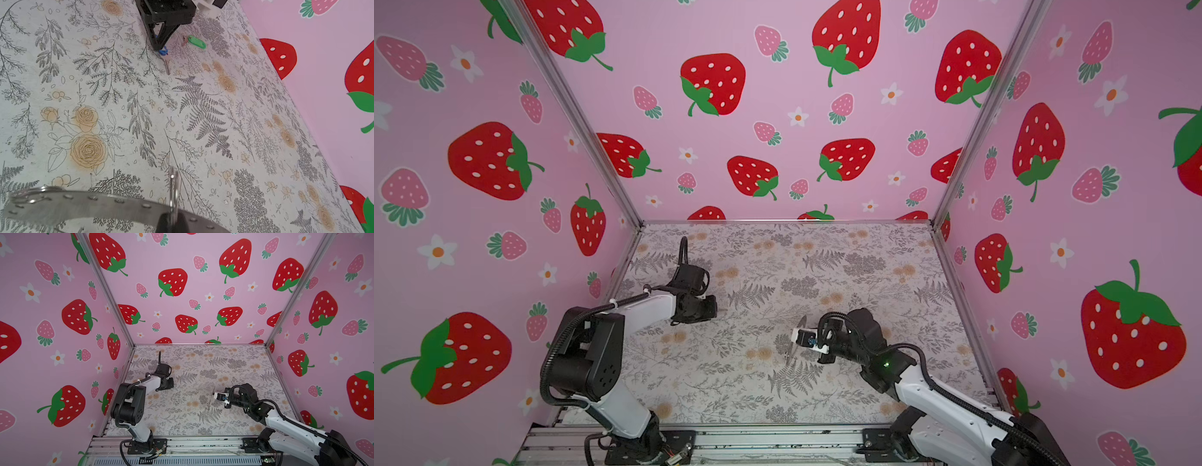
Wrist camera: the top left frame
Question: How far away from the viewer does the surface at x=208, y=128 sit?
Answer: 37.8cm

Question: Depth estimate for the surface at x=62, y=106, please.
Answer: 25.7cm

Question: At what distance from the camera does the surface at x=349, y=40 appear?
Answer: 55.2cm

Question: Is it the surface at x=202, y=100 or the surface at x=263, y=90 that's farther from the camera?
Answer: the surface at x=263, y=90

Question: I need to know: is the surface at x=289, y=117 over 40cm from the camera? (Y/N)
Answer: Y

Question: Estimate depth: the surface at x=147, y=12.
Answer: 31.7cm

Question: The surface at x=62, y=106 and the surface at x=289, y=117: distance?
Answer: 49.4cm

